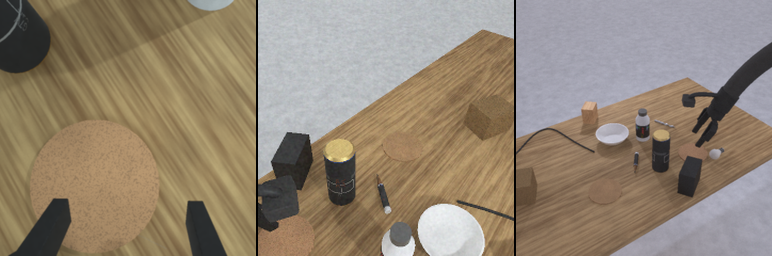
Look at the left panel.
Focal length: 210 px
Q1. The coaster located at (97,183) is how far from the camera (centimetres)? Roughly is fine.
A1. 16 cm

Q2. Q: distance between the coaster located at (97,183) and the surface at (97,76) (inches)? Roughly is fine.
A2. 3 in

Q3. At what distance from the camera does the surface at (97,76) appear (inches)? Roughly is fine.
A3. 7 in

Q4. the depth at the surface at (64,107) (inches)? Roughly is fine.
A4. 7 in

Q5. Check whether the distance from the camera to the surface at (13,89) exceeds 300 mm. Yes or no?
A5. No

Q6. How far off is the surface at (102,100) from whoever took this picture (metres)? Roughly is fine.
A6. 0.17 m

